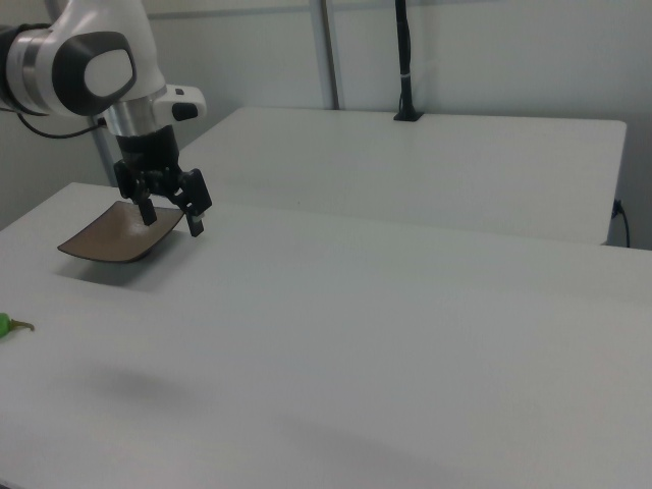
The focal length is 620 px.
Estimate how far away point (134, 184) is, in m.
0.931
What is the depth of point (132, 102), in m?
0.774
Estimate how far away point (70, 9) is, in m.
0.700
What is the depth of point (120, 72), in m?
0.713
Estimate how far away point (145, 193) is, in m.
0.906
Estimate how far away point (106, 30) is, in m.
0.709
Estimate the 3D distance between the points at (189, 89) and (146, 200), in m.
0.191
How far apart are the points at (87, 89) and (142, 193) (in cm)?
23.3
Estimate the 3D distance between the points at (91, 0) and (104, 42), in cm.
5.4
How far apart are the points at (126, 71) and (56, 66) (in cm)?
8.3
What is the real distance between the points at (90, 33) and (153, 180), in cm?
23.4
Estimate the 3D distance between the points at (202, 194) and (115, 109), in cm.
16.1
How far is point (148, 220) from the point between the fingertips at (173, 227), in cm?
4.4
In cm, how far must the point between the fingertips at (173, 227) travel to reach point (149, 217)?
4.5
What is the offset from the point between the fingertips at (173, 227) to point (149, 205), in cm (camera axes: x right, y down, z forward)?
-3.9, -3.4, 0.7
